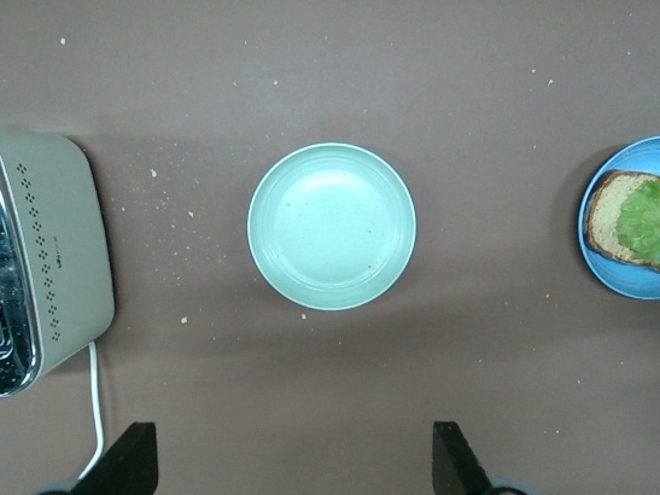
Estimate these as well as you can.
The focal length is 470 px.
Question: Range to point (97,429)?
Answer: I'd estimate 60 cm.

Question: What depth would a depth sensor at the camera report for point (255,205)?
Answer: It's about 55 cm away.

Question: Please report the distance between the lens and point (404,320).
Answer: 59 cm or so.

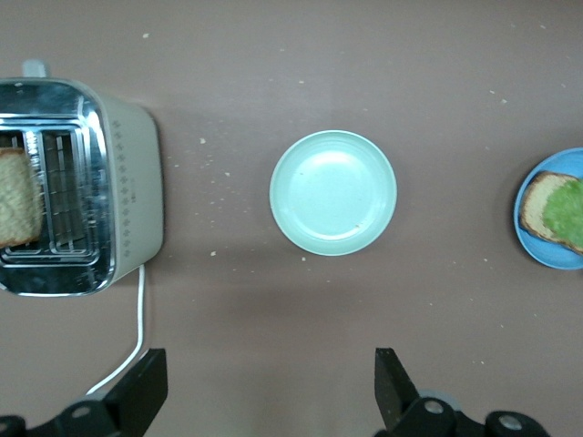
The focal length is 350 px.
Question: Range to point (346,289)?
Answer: I'd estimate 60 cm.

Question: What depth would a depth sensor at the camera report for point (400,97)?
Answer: It's about 55 cm away.

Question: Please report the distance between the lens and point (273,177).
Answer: 55 cm or so.

